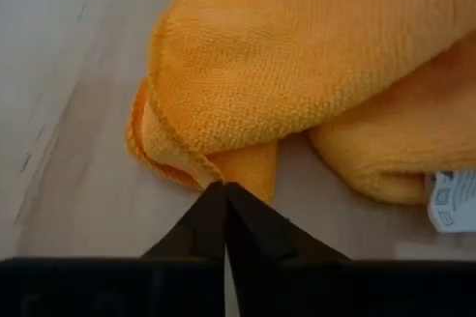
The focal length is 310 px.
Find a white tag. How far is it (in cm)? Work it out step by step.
Position in the image: (455, 210)
Opposite edges: (456, 171), (460, 232)
Size in the image = √((460 - 456)² + (232 - 171)²) = 61 px
Physical size ≈ 1.9 cm
Depth = focal length · physical size / size in the image = 310 · 1.9 / 61 = 9.7 cm
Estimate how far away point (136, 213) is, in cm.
11.8
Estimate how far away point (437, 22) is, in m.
0.096
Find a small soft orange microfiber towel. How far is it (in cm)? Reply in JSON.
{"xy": [282, 43], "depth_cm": 11.4}
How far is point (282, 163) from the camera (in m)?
0.122
